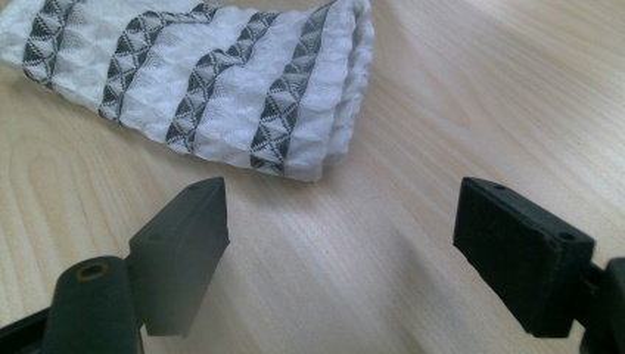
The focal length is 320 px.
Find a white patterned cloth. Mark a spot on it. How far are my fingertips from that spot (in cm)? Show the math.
Where the fingertips would meet: at (337, 195), depth ≈ 11.2 cm
White patterned cloth: at (233, 81), depth ≈ 11.7 cm
Forward = object depth - fingertip depth = 11.7 - 11.2 = 0.5 cm
Right of the fingertips ≈ -3.7 cm
Down from the fingertips ≈ -4.1 cm
Distance = √(forward² + right² + down²) = √(0.5² + (-3.7)² + (-4.1)²) = 5.5 cm
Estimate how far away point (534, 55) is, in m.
0.183
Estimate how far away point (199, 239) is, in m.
0.071
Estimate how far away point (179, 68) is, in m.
0.127
